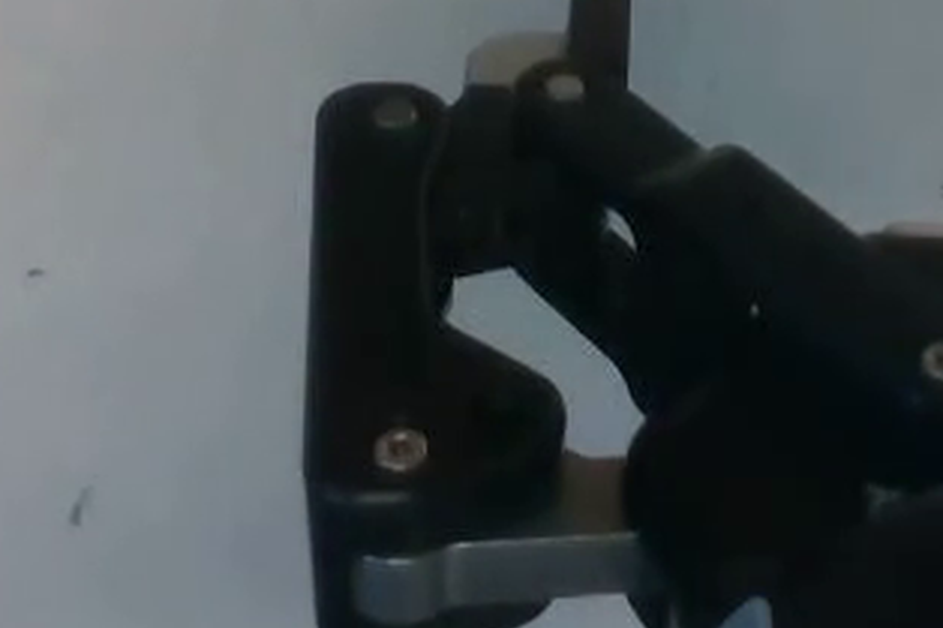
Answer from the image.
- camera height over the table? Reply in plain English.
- The camera is at 29.6 centimeters.
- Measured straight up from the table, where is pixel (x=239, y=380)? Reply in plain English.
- It's 0.0 centimeters up.
